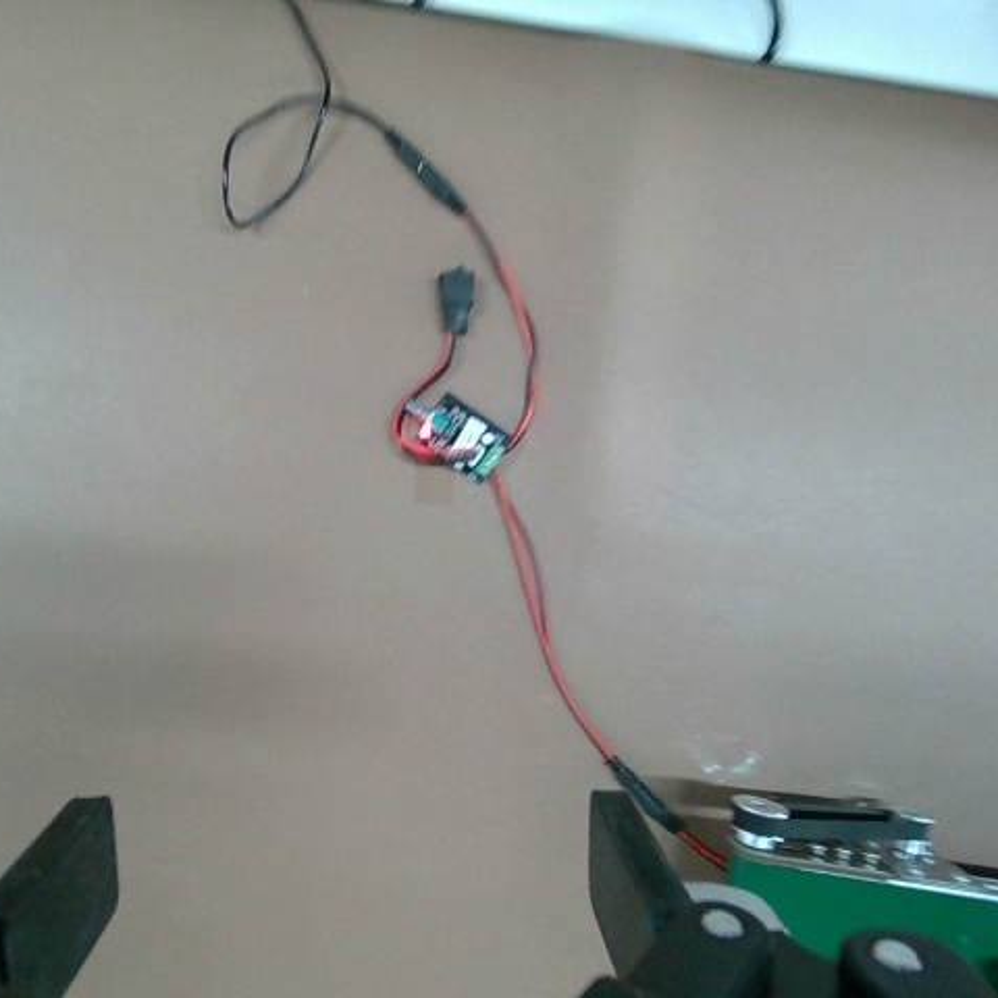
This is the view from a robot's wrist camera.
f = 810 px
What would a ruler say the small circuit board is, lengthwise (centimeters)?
5.1
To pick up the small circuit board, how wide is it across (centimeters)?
3.6
